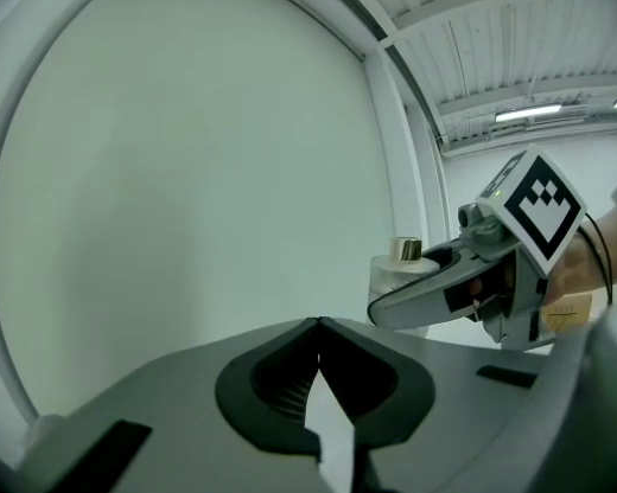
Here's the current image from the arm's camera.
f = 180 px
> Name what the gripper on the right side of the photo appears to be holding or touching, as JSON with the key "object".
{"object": "bottle with a gold-coloured cap"}
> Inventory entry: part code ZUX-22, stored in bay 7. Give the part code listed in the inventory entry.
ZUX-22
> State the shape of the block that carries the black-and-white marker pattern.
A cube
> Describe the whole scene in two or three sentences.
A wide-angle view looks past a grey gripper with black jaws towards a large, plain pale panel. On the right, a second hand-held gripper with a black-and-white marker block on it is at a pale bottle with a gold-coloured cap. Behind it are white walls and a ribbed white ceiling with a light on.
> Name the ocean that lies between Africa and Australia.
The Indian Ocean
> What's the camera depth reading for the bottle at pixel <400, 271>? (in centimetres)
14.1 cm.
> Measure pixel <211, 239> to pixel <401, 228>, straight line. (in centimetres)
102.4 cm.
